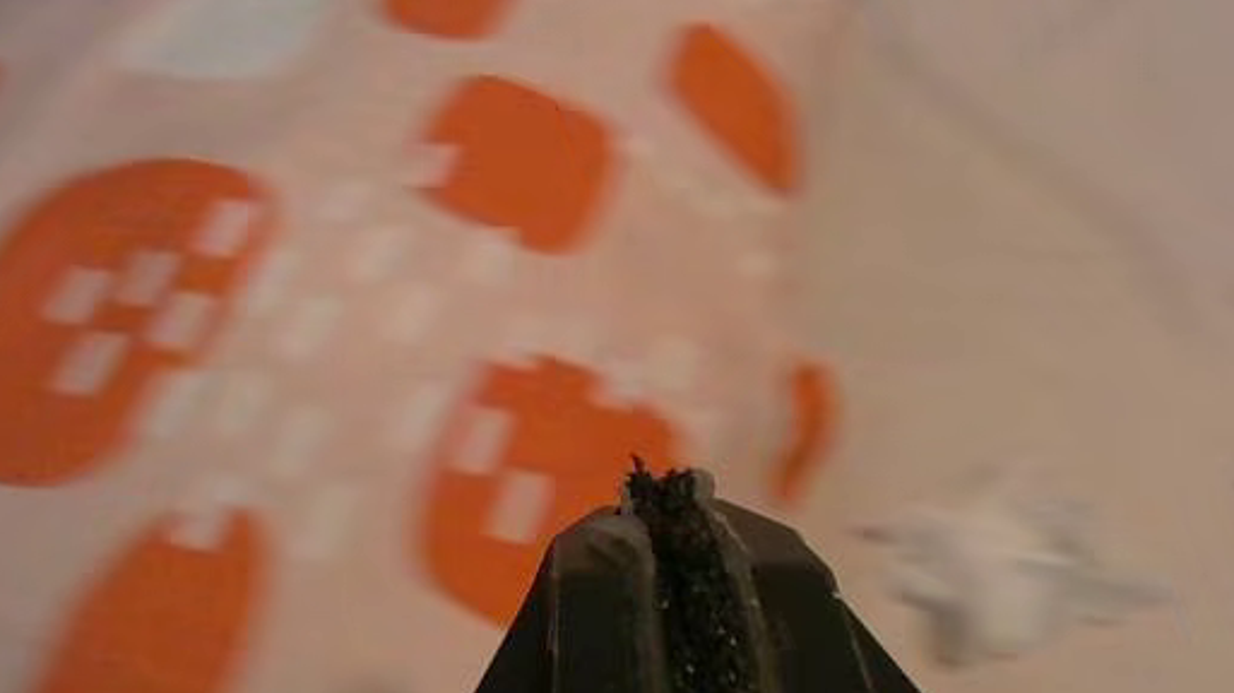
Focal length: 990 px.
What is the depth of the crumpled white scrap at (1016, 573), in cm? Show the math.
Actual size ≈ 6.2 cm
Edges: (986, 486), (1039, 640)
Size in pixels = sqrt((1039 - 986)^2 + (640 - 486)^2) = 163 px
Distance = focal length * actual size / size in pixels = 990 * 6.2 / 163 = 37.7 cm
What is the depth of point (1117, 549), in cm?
37.0
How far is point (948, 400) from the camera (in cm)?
40.5
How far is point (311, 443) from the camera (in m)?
0.21
